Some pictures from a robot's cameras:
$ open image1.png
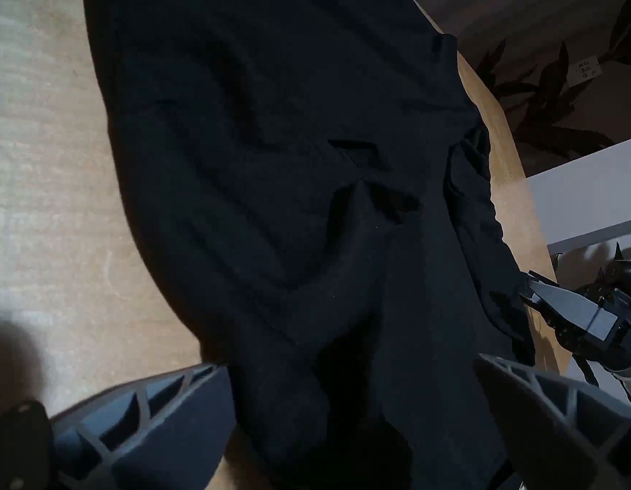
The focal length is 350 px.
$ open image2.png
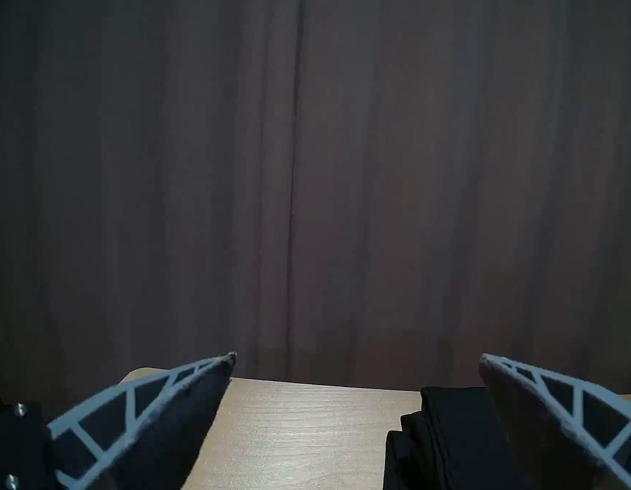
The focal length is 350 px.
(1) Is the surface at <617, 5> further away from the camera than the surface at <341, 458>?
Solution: yep
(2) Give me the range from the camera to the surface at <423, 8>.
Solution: 0.784 m
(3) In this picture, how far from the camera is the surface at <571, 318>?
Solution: 0.887 m
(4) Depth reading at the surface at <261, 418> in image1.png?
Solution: 0.110 m
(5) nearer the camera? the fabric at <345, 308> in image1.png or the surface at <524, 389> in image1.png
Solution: the surface at <524, 389> in image1.png
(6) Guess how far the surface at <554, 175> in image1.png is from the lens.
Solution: 0.929 m
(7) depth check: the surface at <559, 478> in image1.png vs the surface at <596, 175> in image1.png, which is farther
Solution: the surface at <596, 175> in image1.png
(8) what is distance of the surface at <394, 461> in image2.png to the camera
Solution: 0.289 m
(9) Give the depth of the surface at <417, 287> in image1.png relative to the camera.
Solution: 0.203 m
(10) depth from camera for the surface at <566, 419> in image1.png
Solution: 0.063 m
